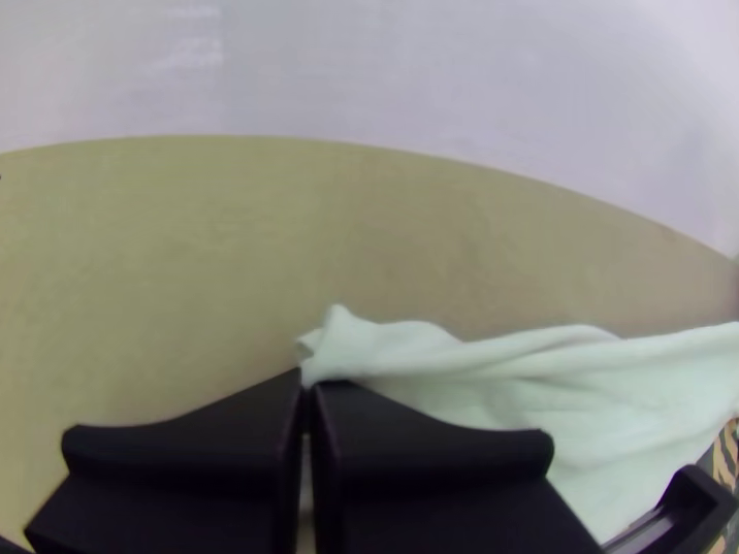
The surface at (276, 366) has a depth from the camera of 124 mm.
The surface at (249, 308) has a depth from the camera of 132 mm.
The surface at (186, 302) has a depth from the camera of 126 mm.
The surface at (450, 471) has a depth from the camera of 40 mm.
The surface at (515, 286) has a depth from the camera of 174 mm.
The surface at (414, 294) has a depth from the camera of 155 mm.
